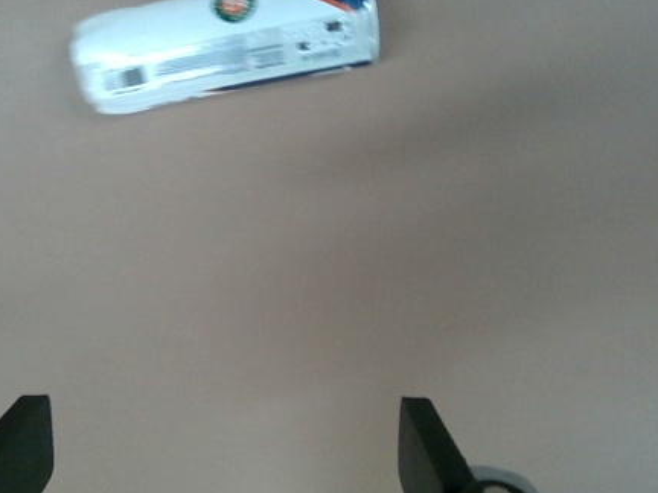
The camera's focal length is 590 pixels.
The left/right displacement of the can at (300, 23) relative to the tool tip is 3.5 cm right.
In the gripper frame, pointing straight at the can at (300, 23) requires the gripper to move up.
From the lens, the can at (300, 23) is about 39.8 cm away.
